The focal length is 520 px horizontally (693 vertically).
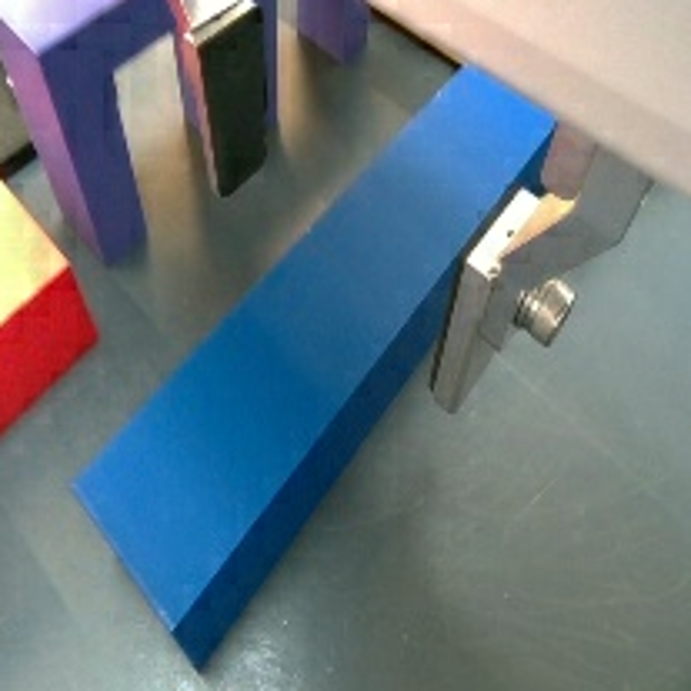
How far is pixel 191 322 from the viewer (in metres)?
0.183

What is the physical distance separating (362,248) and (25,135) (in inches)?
6.11

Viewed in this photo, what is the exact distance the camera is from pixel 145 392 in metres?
0.169

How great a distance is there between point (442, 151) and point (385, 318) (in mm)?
57

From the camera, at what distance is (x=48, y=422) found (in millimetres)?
161

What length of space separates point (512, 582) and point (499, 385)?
5.1 cm

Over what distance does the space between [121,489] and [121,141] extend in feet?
0.318

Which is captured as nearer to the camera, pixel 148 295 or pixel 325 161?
pixel 148 295

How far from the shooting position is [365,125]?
0.237m

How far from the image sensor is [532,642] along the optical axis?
146 millimetres

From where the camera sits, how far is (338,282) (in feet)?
0.488

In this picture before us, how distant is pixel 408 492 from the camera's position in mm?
162

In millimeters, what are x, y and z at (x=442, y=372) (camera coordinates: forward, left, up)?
(141, -26, -5)

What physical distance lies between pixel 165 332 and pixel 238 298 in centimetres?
2.8

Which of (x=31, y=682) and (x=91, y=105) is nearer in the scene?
(x=31, y=682)

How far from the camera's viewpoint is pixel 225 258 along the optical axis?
0.197 meters

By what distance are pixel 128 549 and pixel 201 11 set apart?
9.7 cm

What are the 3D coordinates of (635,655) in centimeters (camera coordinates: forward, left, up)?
(14.7, -8.0, -6.5)

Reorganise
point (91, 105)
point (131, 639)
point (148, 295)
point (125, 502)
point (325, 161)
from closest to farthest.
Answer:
point (125, 502)
point (131, 639)
point (91, 105)
point (148, 295)
point (325, 161)

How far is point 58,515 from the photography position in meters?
0.148

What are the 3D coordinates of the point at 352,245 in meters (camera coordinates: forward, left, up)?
(0.155, -0.002, 0.022)

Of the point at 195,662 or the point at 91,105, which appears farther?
the point at 91,105

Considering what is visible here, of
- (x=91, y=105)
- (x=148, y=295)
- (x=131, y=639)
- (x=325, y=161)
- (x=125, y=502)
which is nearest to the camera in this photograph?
(x=125, y=502)
